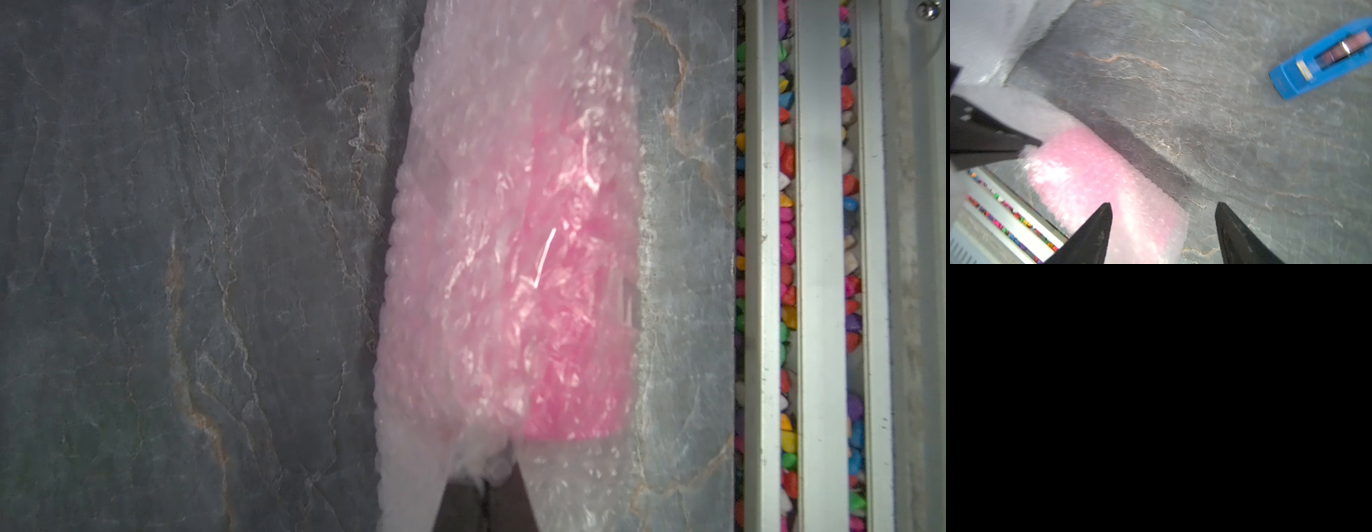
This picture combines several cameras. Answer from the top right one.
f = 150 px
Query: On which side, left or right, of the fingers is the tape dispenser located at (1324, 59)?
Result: Right.
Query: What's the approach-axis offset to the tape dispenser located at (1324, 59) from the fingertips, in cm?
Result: 15.7 cm.
